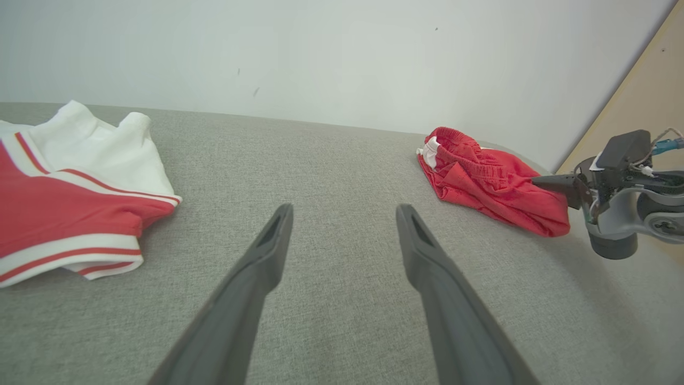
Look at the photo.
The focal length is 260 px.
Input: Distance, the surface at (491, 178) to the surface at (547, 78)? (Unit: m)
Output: 0.662 metres
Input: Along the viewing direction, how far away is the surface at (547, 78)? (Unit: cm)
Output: 70.0 centimetres
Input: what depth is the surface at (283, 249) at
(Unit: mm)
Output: 88 millimetres
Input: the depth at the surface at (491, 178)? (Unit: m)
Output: 0.290 metres
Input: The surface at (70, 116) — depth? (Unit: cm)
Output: 20.6 centimetres
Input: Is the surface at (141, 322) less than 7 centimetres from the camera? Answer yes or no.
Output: no
